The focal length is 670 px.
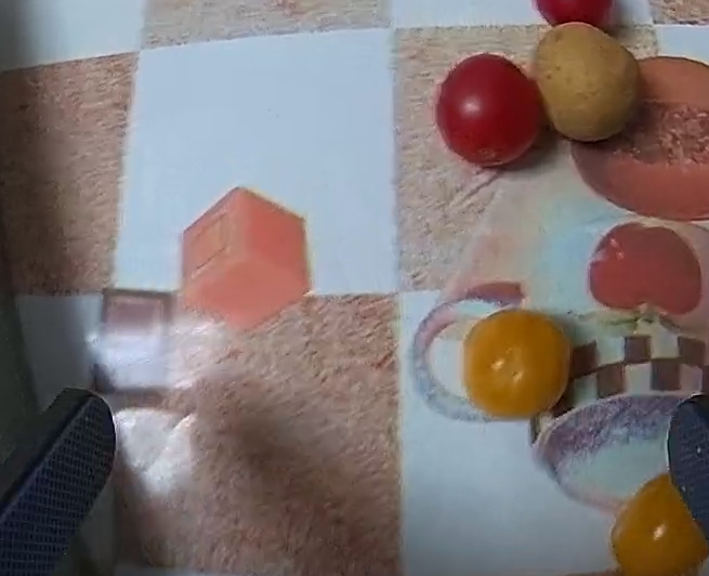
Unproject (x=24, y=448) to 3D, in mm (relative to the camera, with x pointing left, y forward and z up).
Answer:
(50, 92, -26)

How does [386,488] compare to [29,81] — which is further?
[29,81]

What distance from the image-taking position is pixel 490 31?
14.9 centimetres

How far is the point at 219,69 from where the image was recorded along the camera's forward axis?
0.156 meters

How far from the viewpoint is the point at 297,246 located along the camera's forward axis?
0.147 metres

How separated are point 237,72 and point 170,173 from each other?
30mm

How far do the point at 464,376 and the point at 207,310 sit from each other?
5.9cm

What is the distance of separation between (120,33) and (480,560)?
6.15 inches

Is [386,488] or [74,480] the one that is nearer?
[74,480]

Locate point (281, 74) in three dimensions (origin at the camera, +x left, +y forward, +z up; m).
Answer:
(0.018, 0.154, 0.051)

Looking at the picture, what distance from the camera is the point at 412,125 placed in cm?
14.8

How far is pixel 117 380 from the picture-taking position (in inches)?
5.81

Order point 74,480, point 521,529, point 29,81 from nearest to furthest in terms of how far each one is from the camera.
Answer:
point 74,480, point 521,529, point 29,81

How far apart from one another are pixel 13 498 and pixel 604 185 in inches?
5.10

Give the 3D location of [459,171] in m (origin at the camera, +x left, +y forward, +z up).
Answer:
(-0.023, 0.145, 0.026)

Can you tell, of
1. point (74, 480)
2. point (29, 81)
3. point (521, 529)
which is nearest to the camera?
point (74, 480)

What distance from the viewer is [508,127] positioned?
128mm

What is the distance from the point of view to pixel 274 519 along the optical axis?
0.139m

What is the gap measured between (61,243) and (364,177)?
7.7cm

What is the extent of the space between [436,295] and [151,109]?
0.273ft

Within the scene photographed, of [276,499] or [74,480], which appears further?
[276,499]

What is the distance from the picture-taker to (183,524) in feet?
0.463

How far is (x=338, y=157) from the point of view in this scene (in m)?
0.149
